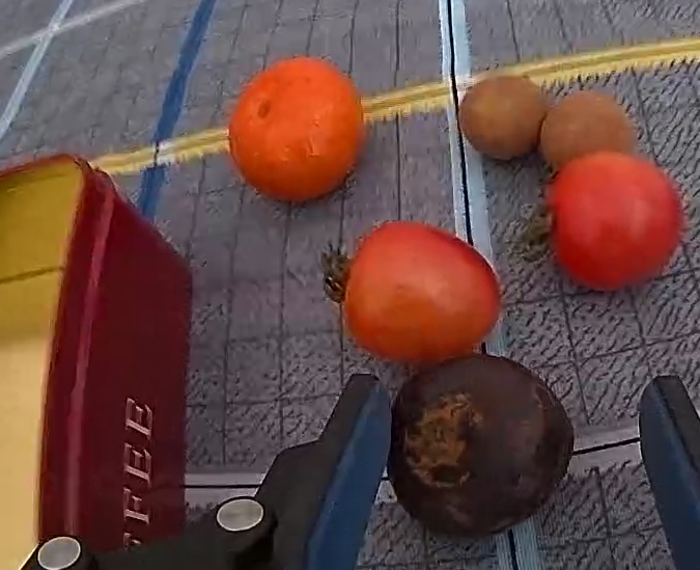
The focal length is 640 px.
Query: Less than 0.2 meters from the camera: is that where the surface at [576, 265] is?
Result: Yes.
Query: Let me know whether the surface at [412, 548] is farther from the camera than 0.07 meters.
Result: Yes.
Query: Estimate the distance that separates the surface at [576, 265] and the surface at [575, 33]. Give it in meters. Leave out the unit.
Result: 0.095
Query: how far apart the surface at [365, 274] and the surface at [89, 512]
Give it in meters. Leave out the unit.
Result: 0.076
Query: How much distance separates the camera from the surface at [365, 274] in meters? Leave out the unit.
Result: 0.131
